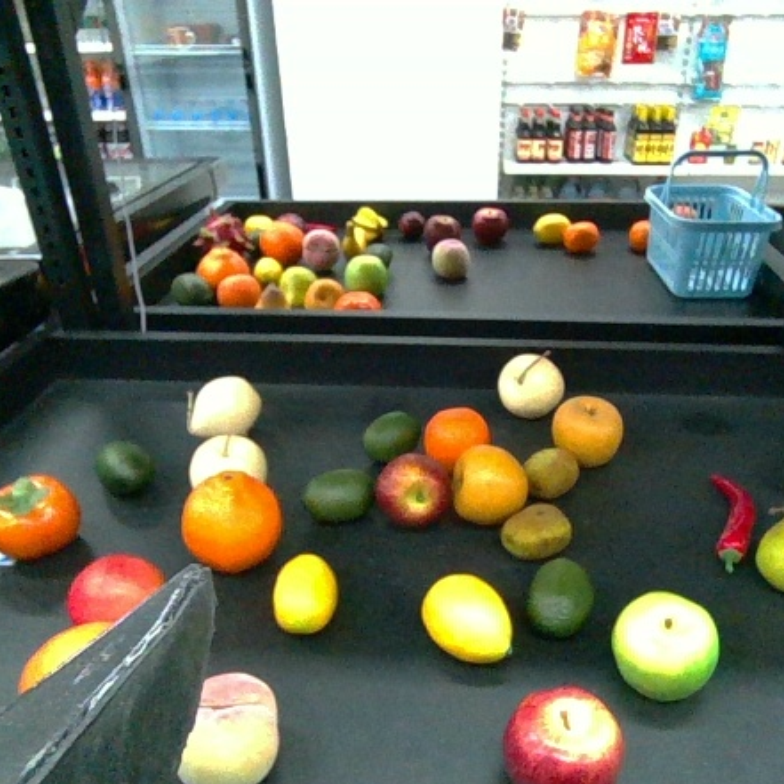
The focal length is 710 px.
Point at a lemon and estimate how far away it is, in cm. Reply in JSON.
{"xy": [464, 614], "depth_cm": 59.9}
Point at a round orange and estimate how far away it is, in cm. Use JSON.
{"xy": [488, 479], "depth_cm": 73.6}
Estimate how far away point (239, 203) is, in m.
1.77
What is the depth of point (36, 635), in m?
0.64
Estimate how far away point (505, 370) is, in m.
0.97
